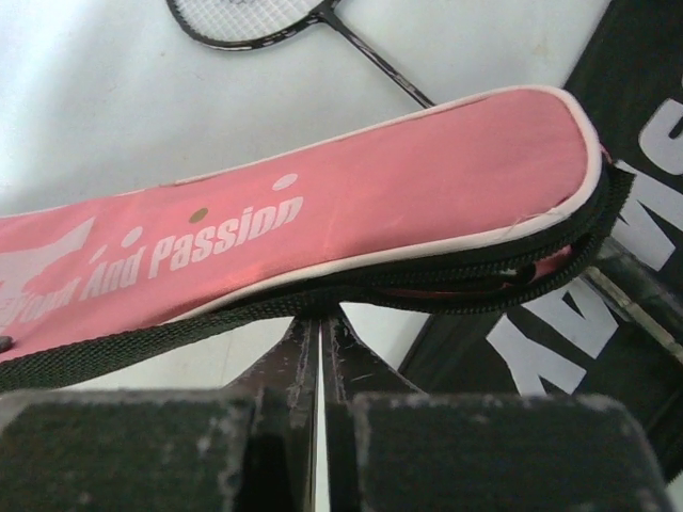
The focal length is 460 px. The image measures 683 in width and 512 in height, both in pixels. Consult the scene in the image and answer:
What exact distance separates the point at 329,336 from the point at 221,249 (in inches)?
2.72

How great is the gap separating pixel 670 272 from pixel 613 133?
3.40 inches

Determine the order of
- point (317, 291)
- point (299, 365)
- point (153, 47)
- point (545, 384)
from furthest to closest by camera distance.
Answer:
1. point (153, 47)
2. point (545, 384)
3. point (317, 291)
4. point (299, 365)

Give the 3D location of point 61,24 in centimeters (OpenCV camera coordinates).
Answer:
(-31.0, -25.7, 49.0)

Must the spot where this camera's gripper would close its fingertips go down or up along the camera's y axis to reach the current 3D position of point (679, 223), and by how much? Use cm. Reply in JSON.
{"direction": "up", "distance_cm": 3.5}

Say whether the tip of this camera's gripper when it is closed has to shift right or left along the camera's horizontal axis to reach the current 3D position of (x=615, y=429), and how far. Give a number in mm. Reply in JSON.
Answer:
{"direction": "right", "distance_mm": 27}

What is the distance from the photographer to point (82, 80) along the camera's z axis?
1.456 ft

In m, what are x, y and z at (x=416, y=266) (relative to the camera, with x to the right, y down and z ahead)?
(0.020, 0.003, 0.122)

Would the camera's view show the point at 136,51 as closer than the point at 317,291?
No

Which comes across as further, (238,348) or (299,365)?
(238,348)

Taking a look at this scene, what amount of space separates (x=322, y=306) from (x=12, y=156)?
0.456 metres

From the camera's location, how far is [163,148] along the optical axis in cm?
37.9

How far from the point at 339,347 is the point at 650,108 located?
0.267 m

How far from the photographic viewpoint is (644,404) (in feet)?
0.730

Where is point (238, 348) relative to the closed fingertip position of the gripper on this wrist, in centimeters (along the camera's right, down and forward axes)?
(-6.1, 4.3, 15.0)

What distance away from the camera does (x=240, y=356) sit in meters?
0.297

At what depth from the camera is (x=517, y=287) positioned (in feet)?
0.413

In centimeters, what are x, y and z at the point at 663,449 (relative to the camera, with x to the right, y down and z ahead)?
(14.6, 8.8, 21.3)

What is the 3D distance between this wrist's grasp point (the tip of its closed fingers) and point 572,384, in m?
0.154

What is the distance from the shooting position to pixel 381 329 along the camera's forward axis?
0.277m

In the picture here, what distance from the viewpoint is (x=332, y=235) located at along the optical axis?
0.460 feet

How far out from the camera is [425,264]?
0.121 metres

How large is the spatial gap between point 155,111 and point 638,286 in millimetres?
380

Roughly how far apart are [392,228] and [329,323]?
0.033 meters

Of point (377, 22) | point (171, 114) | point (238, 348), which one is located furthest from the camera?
point (171, 114)

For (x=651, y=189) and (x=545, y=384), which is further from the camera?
(x=651, y=189)

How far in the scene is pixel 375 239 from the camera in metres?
0.132
